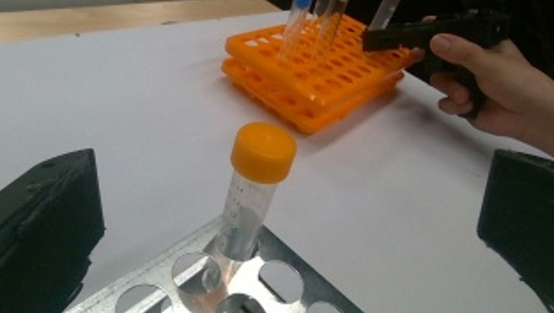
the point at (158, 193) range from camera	26 centimeters.
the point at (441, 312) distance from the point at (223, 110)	24 centimeters.
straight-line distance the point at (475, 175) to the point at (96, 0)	209 centimeters.
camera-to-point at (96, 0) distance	194 centimeters.
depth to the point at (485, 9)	38 centimeters.
